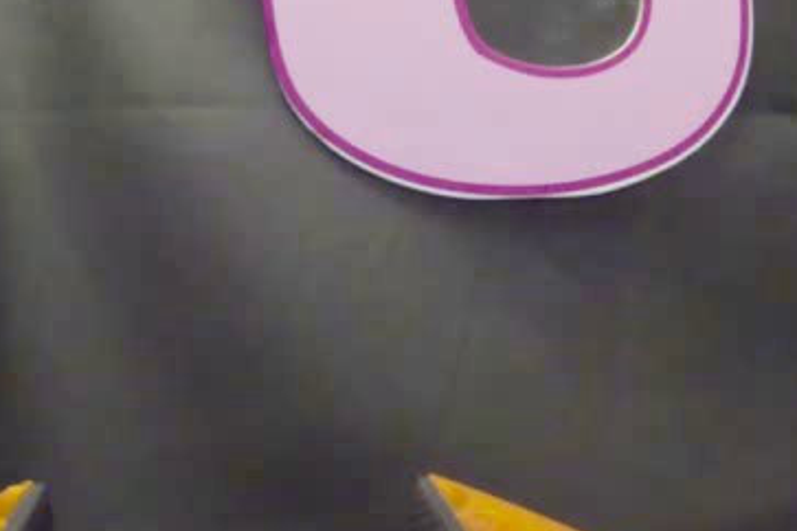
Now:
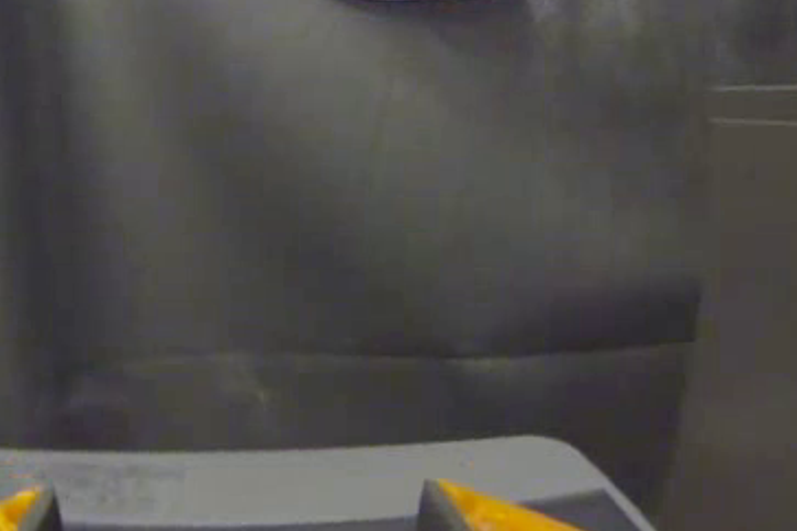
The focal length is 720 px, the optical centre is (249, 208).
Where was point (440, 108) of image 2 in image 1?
[538, 354]
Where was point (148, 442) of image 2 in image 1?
out of view
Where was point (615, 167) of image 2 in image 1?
[746, 410]
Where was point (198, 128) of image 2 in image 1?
[195, 380]
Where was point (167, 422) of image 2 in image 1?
out of view
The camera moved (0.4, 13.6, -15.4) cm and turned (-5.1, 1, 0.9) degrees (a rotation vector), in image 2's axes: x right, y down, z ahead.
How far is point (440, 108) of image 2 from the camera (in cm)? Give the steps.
Same point in image 1: (538, 354)
Lens distortion: too large to triangulate
Depth by eye: about 50.4 cm
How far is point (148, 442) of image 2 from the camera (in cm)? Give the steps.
Same point in image 1: out of view, so can't triangulate
Depth by eye: about 56.6 cm
